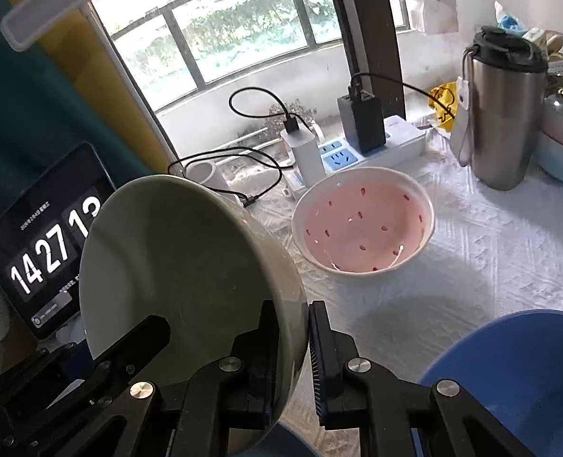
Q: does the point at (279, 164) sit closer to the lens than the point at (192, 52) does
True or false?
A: true
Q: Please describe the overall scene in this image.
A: A black gripper holds a pale bowl above a table with a white covering, near a pink bowl and a blue bowl. Behind them are a white power strip with chargers and cables, and a steel flask with a black lid. A window is visible at the back, and a dark display with white digits stands on the left.
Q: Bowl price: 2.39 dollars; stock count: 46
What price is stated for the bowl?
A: The stated price of the bowl is 2.39 dollars.
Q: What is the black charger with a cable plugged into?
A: A white power strip
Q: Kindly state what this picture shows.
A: The picture shows a black gripper grasping a pale bowl over a white-covered table with other bowls, a power strip and a steel flask near a window.
